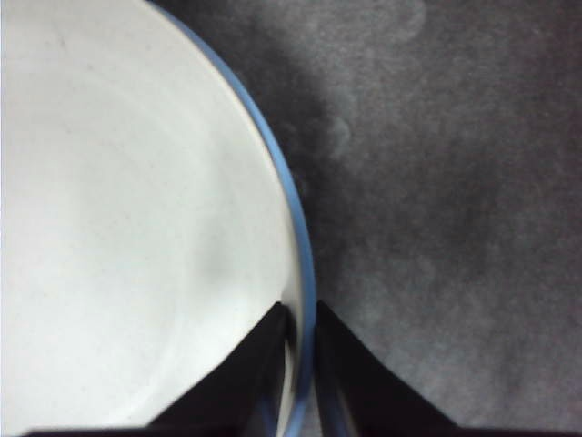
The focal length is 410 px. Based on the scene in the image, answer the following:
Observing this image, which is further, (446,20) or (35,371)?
(35,371)

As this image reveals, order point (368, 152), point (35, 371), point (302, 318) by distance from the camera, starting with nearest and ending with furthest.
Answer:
point (302, 318)
point (368, 152)
point (35, 371)

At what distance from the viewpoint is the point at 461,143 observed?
0.407ft

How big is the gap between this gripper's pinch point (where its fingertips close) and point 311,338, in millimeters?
17

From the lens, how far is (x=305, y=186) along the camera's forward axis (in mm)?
133

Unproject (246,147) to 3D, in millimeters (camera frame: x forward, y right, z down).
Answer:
(123, -15, -21)

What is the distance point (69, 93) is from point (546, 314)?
169mm

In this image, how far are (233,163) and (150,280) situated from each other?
0.173ft

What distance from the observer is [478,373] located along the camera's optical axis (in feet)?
0.42

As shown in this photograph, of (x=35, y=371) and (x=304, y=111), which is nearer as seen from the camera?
(x=304, y=111)

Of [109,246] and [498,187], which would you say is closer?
[498,187]

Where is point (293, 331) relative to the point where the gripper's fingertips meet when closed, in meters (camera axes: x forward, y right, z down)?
(-0.012, -0.002, 0.001)

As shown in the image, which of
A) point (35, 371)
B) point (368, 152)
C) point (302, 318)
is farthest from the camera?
point (35, 371)

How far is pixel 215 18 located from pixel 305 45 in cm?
3.2

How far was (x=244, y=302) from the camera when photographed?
13.6 cm

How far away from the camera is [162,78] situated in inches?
4.96

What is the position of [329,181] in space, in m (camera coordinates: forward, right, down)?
(0.131, 0.010, -0.011)

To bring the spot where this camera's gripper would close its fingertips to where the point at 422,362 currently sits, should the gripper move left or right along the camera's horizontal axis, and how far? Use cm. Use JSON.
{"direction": "right", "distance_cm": 3.8}

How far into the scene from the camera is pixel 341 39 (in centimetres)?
12.8

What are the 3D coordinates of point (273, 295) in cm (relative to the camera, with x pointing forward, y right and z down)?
(13.0, -0.8, 2.5)

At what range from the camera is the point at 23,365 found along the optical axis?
155 millimetres

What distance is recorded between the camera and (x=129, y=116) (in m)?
0.14

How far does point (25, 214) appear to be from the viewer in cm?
15.0

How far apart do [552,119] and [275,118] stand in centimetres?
8.2

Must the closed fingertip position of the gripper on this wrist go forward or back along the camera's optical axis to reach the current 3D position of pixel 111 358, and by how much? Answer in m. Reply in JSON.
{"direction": "forward", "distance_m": 0.026}

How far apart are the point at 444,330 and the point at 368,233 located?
3.8cm

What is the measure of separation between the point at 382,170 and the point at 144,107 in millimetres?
80
